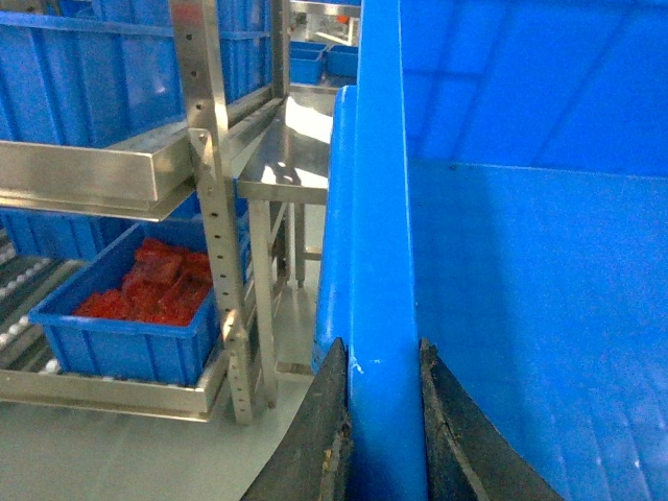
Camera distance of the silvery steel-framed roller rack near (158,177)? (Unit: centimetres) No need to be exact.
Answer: Around 62 centimetres
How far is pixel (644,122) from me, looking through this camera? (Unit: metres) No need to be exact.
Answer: Around 0.30 metres
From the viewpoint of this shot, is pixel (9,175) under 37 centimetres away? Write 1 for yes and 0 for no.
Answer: 0
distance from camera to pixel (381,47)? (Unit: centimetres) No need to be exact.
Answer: Around 15 centimetres
